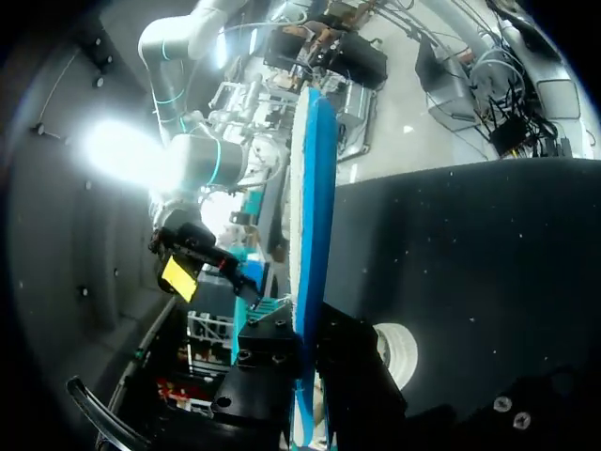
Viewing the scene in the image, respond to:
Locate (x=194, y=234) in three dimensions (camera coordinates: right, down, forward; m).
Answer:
(-0.150, 0.004, 0.238)

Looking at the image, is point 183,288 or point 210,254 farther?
point 210,254

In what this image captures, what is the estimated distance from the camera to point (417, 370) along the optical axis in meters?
0.14

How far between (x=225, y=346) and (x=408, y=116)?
4.70 m

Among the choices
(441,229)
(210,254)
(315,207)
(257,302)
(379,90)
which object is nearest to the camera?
(315,207)

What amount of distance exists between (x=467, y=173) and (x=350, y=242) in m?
0.22

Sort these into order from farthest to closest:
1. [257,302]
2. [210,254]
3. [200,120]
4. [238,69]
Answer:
[238,69]
[200,120]
[210,254]
[257,302]

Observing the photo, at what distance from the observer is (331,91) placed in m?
1.57

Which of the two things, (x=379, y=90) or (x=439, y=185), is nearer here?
(x=439, y=185)

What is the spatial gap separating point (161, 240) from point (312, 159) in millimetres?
226

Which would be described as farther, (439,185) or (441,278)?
(439,185)

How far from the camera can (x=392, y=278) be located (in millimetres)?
220

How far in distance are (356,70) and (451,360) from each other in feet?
7.11

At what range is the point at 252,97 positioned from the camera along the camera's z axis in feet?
4.65

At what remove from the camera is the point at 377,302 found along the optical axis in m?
0.23

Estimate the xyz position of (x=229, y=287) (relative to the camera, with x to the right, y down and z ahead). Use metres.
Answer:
(-0.685, 0.504, 1.639)

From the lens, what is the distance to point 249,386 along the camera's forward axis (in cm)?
5.2

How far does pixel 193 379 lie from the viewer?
187.8 cm

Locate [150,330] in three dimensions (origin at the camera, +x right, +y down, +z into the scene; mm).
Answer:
(-3331, 2113, 2877)

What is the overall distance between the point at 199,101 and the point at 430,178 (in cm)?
545.3

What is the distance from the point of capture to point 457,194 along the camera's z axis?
15.0 centimetres

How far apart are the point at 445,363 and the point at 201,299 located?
6.276ft

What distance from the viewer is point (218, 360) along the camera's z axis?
10.957ft
